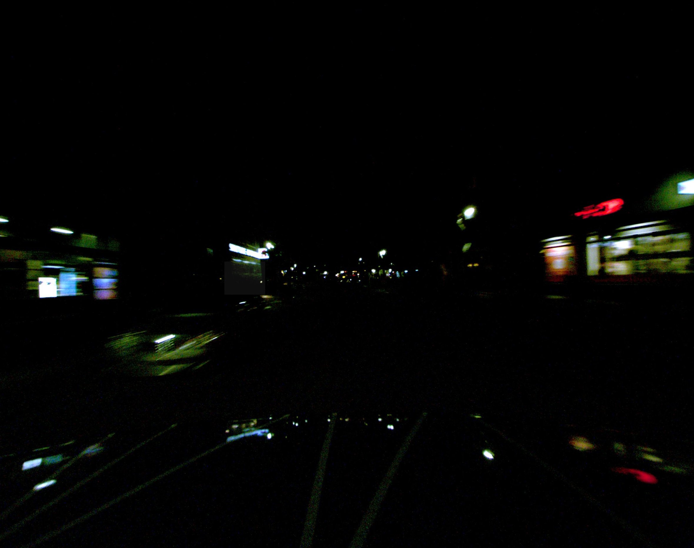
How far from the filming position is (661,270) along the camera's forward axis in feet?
37.2

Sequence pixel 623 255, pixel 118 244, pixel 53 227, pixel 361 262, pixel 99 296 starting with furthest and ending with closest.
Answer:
1. pixel 361 262
2. pixel 623 255
3. pixel 118 244
4. pixel 99 296
5. pixel 53 227

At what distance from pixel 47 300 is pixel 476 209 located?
24175 mm

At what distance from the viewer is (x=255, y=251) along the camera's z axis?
942 inches

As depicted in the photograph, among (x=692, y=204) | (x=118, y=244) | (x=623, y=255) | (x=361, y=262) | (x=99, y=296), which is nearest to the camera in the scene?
(x=99, y=296)

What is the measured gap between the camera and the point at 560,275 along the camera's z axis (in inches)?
600

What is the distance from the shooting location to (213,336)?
4.27 metres

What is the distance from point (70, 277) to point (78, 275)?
0.81 ft

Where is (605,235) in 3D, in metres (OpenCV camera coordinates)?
(6.73, -1.00, 7.30)

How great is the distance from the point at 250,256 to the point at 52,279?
14.7m

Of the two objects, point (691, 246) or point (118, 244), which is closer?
point (118, 244)

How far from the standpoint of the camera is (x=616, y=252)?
12.9 metres

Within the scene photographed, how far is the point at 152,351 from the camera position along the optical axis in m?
3.80

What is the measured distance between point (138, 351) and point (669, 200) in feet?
54.7

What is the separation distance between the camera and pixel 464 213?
2053 centimetres

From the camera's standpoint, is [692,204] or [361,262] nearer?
[692,204]

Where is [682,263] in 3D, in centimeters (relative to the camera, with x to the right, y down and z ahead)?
(1273, -38, 1075)

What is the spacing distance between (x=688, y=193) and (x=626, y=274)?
13.9ft

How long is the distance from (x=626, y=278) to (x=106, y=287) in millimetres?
20193

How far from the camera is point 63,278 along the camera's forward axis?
6.91 m

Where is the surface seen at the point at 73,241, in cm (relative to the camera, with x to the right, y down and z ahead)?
(-917, -110, 855)

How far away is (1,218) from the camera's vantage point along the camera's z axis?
542cm

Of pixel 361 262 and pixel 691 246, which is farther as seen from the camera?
pixel 361 262
